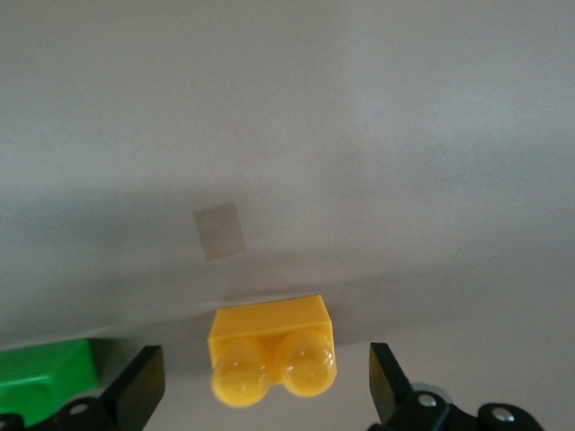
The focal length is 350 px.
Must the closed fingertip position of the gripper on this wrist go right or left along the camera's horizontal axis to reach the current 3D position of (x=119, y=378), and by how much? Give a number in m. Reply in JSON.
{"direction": "left", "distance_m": 0.049}

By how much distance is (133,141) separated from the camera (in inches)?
7.43

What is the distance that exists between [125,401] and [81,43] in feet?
0.573

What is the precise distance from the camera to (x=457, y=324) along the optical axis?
21.9 cm

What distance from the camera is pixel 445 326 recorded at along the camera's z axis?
21.8cm

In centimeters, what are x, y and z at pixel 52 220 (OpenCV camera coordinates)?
(-13.1, 0.1, 19.0)

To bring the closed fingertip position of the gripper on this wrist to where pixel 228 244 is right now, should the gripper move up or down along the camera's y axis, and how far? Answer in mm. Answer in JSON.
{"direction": "up", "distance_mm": 48}

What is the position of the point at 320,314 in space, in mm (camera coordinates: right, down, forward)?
(16, 50, 182)

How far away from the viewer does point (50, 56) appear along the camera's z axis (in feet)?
0.590

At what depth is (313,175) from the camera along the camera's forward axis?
20.0 cm

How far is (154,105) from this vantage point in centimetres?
18.7

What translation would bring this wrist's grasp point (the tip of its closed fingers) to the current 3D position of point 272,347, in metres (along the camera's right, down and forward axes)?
(0.002, 0.000, 0.006)

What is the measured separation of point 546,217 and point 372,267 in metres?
0.115

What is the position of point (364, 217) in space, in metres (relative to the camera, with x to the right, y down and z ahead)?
(0.044, -0.001, 0.205)

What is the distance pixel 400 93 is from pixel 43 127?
19.6cm

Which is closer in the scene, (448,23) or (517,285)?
(448,23)

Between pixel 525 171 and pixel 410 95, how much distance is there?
8.6cm

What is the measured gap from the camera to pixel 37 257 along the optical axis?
0.629 ft

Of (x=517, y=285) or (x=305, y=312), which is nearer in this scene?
(x=305, y=312)

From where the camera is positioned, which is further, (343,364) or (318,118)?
(343,364)

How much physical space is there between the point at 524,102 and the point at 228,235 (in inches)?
7.52

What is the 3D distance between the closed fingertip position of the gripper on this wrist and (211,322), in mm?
55

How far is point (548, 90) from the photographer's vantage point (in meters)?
0.205

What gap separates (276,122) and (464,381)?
20.2 cm

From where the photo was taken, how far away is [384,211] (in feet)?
0.675
